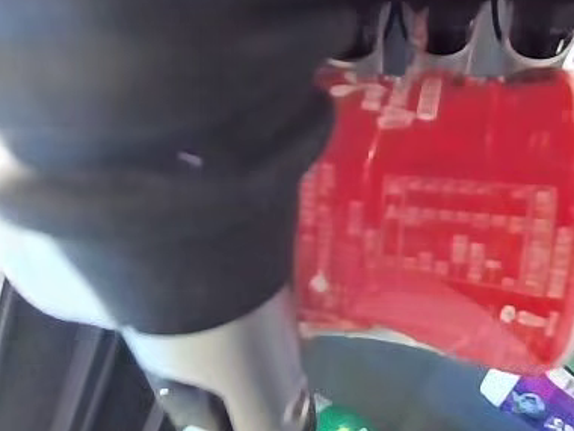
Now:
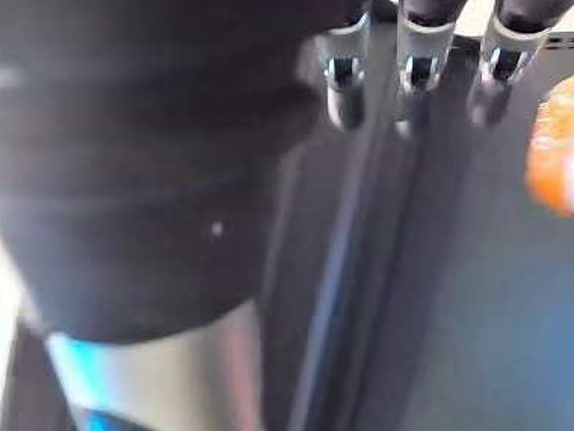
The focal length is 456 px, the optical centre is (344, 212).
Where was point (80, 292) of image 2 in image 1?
on the gripper
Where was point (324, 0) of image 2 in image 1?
on the gripper
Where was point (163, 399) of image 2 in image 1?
on the gripper
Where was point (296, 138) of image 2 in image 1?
on the gripper
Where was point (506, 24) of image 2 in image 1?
on the gripper
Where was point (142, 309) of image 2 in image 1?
on the gripper
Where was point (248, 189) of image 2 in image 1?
on the gripper
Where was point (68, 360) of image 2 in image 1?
on the gripper
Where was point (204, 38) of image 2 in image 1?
on the gripper
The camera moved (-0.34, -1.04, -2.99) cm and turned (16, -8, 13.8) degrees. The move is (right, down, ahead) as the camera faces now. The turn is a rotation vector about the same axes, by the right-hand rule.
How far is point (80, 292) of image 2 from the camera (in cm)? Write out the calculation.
Same point in image 1: it moves with the camera, so can't triangulate
Estimated depth: about 5.9 cm
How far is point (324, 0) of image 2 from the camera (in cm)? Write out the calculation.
Same point in image 1: it moves with the camera, so can't triangulate
Estimated depth: about 5.6 cm
